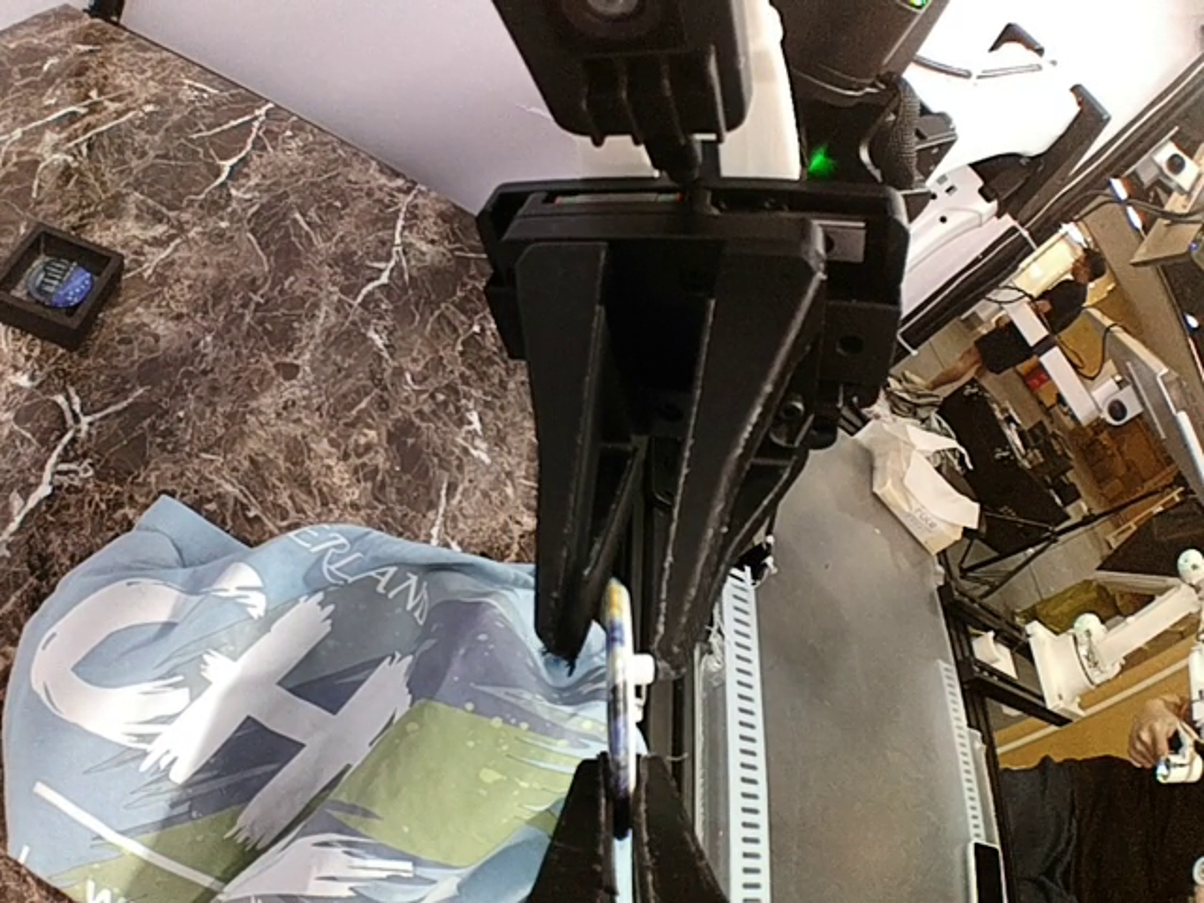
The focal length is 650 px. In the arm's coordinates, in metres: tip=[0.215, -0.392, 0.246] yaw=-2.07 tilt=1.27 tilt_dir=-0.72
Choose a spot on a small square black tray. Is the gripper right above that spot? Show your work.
Small square black tray: at (64, 328)
Spot straight below the gripper: (410, 849)
Error right in the picture ≈ -0.222 m
Error up in the picture ≈ 0.210 m
Picture right, in the arm's axes = (cos(yaw), sin(yaw)) = (cos(-2.07), sin(-2.07)) = (-0.479, -0.878)
Picture up, in the arm's axes = (-sin(yaw), cos(yaw)) = (0.878, -0.479)
Move = error right × picture right + error up × picture up = -0.222 × (-0.479, -0.878) + 0.210 × (0.878, -0.479) = (0.291, 0.094) m
Target = tip + move = (0.215, -0.392) + (0.291, 0.094) = (0.506, -0.298) m
Length of the move = √(0.291² + 0.094²) = 0.306 m
Lined up (within 0.02 m)? 0.306 ≥ 0.02, so no
